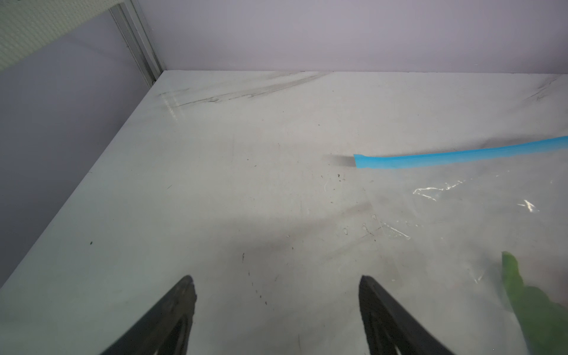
Question: What's the depth of the point at (59,164) in this frame?
Answer: 0.231 metres

Question: Does the camera see the point at (258,78) at a greater distance than the point at (268,167)?
Answer: yes

Question: What's the camera-distance offset of the point at (292,27) beyond the point at (302,174)?
Answer: 0.116 metres

